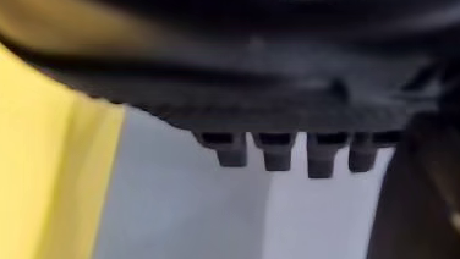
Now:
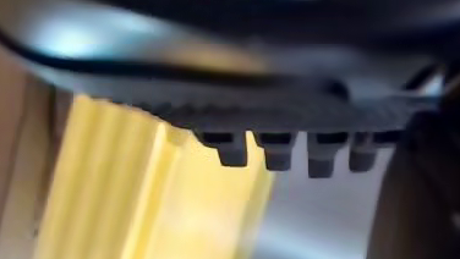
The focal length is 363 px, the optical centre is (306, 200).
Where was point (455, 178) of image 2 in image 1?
on the gripper
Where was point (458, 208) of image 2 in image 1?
on the gripper
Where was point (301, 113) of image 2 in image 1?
on the gripper
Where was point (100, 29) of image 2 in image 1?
moved
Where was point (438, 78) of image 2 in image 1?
on the gripper
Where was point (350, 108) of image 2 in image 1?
on the gripper
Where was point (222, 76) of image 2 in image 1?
on the gripper
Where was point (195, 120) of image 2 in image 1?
on the gripper
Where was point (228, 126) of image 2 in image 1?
on the gripper
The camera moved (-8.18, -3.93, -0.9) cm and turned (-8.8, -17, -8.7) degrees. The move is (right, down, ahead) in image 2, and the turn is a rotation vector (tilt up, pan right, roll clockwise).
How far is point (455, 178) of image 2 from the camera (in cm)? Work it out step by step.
Match in image 1: it moves with the camera, so can't triangulate
Estimated depth ≈ 4.7 cm
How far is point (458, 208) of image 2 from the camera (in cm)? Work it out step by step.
Match in image 1: it moves with the camera, so can't triangulate
Estimated depth ≈ 4.7 cm
